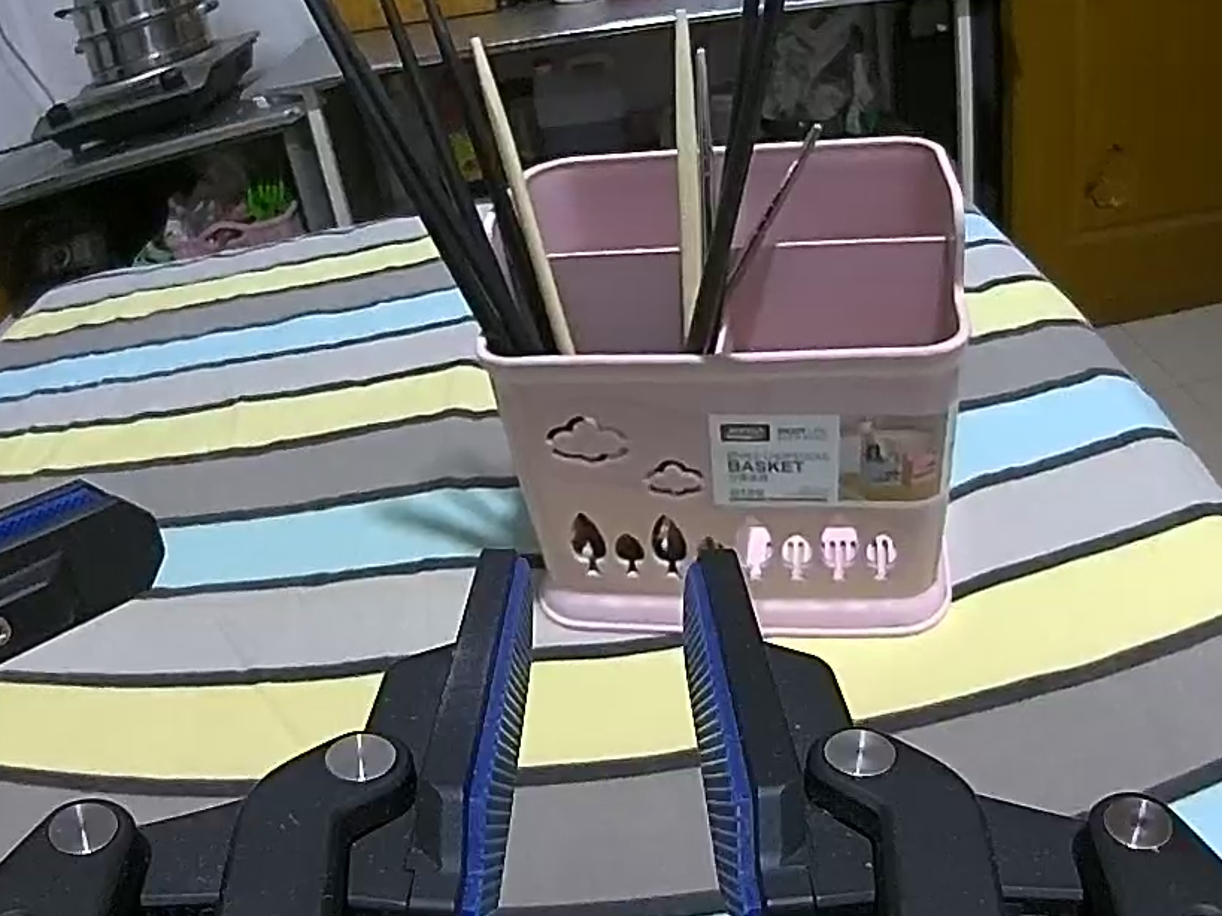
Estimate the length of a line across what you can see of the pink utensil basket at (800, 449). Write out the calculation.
Real size: about 13.6 cm
Edge pixels: (492, 382), (958, 387)
Size in pixels = sqrt((958 - 492)^2 + (387 - 382)^2) = 466 px
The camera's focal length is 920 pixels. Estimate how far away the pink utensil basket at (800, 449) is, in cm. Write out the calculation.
Distance = focal length * real size / size in pixels = 920 * 13.6 / 466 = 26.8 cm
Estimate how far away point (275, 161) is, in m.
1.37
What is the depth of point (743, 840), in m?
0.07
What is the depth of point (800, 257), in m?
0.28
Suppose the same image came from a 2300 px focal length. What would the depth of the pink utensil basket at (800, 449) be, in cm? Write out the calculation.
Distance = focal length * real size / size in pixels = 2300 * 13.6 / 466 = 67.1 cm
